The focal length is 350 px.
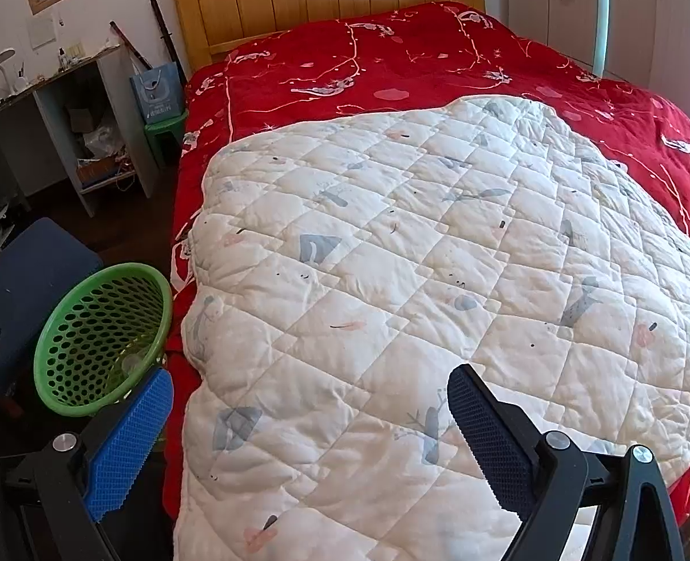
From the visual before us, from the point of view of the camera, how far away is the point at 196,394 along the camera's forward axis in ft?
0.917

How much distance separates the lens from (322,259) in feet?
1.139

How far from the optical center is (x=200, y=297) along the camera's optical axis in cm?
34.9

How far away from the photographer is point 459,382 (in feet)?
0.346

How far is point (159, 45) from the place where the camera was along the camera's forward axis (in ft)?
4.415

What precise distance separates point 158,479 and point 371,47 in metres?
1.478

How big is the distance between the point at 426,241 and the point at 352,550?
0.304m

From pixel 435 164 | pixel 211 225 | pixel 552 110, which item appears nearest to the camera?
pixel 211 225

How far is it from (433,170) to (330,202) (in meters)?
0.172

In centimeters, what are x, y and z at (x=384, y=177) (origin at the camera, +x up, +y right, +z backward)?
(14.1, 5.6, -47.0)

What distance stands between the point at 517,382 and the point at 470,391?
0.181 metres

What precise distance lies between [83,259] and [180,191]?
0.816 ft

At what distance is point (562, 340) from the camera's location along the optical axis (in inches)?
10.22

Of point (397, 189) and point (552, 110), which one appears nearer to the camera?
point (397, 189)

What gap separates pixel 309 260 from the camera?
1.133 feet

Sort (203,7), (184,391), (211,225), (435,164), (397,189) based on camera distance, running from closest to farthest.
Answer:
(184,391) < (211,225) < (397,189) < (435,164) < (203,7)

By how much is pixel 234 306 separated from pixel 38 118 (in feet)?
7.161

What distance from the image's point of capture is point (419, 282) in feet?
1.093

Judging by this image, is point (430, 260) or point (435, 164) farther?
point (435, 164)

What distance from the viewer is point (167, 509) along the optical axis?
238 mm

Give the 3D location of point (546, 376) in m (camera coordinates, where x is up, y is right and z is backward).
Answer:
(-0.077, 0.162, -0.241)

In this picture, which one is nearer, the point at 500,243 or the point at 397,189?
the point at 500,243

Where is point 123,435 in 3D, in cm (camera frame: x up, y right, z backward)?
(-4.0, -5.5, -7.0)
